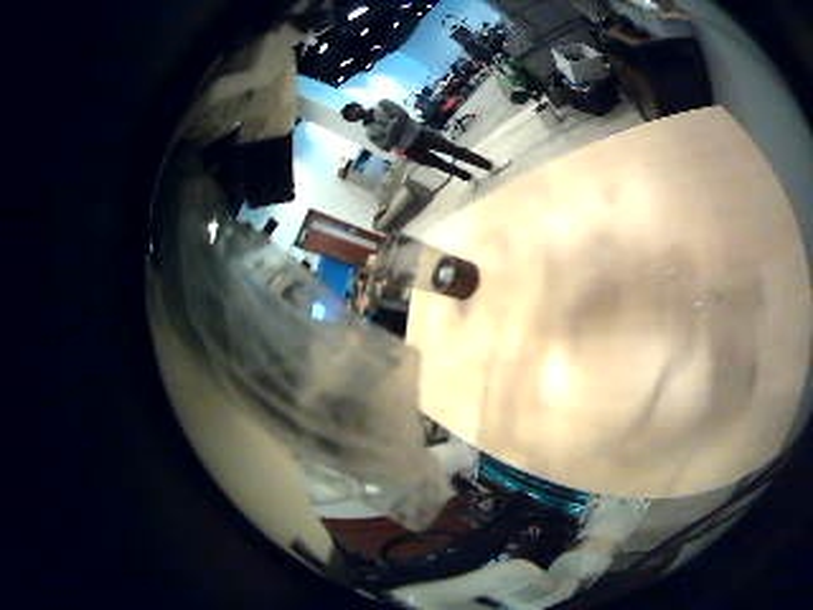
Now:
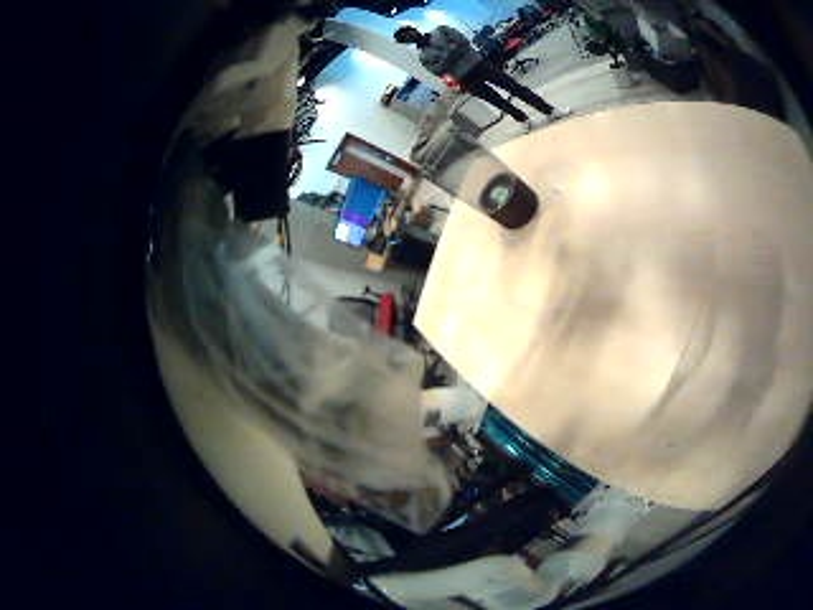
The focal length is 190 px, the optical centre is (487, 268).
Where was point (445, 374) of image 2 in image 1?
[443, 436]
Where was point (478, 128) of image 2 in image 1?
[431, 191]
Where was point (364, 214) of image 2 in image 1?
[337, 291]
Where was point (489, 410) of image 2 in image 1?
[482, 457]
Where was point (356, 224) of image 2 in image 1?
[331, 303]
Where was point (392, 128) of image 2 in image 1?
[352, 200]
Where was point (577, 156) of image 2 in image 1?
[505, 226]
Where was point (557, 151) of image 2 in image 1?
[489, 223]
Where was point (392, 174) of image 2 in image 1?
[358, 245]
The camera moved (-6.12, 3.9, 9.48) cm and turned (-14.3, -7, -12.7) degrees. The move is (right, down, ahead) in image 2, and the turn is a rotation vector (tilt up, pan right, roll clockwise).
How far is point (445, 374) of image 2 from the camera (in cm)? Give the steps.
In image 1: (443, 436)
Lens distortion: too large to triangulate
Depth by eye ≈ 160.1 cm
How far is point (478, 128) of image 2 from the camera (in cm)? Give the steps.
In image 1: (431, 191)
Lens distortion: too large to triangulate
Depth by eye ≈ 247.5 cm
